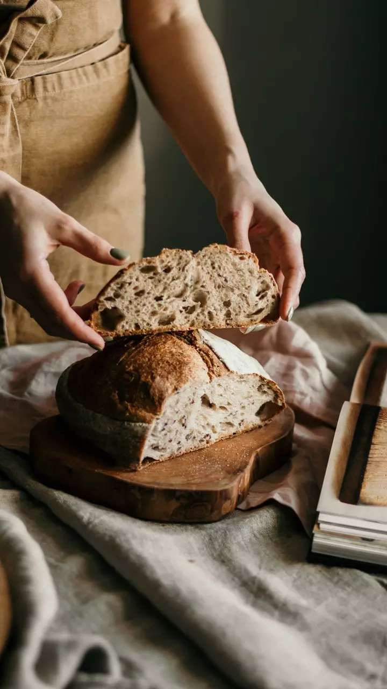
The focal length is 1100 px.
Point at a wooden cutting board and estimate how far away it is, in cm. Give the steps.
Location: (164, 479)
Opposite edges: (38, 473), (286, 461)
Size in the image = sqrt((286 - 38)^2 + (473 - 461)^2) = 248 px
True size: about 22.0 cm
Depth = focal length * true size / size in the image = 1100 * 22.0 / 248 = 97.6 cm
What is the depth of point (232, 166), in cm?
116.1
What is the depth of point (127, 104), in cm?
133.2
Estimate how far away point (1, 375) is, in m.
1.20
